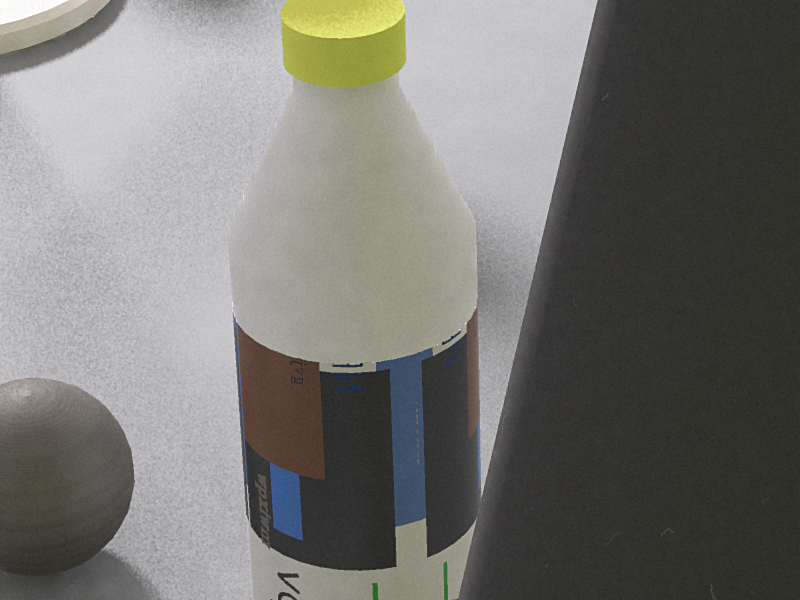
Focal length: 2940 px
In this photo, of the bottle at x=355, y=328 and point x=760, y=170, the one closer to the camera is point x=760, y=170.
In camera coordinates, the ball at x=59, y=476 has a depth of 819 mm.
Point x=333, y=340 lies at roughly 720 mm from the camera.
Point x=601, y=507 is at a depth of 361 mm.
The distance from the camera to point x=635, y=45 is 339 mm.
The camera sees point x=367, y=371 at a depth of 724 mm.
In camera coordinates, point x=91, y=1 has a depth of 1164 mm.
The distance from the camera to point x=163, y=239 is 1019 mm.
